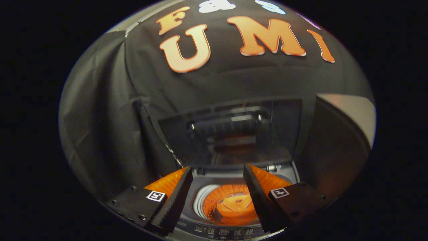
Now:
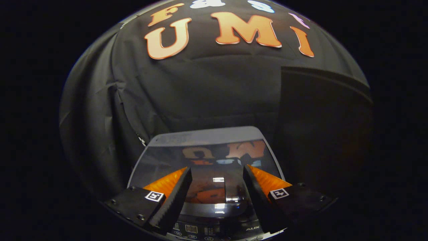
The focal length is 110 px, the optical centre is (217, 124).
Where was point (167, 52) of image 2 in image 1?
[190, 64]
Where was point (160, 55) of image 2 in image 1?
[183, 68]
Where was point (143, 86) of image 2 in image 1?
[170, 99]
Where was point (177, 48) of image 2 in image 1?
[200, 60]
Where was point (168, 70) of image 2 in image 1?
[193, 84]
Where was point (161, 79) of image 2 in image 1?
[187, 92]
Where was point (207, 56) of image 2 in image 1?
[234, 68]
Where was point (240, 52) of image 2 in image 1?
[267, 63]
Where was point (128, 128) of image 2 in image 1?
[157, 139]
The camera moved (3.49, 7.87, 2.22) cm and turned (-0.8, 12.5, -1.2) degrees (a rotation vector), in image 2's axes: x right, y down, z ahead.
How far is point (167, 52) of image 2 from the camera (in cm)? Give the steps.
In image 1: (190, 64)
Lens distortion: too large to triangulate
Estimated depth ≈ 43.9 cm
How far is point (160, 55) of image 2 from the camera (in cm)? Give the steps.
In image 1: (183, 68)
Lens distortion: too large to triangulate
Estimated depth ≈ 44.9 cm
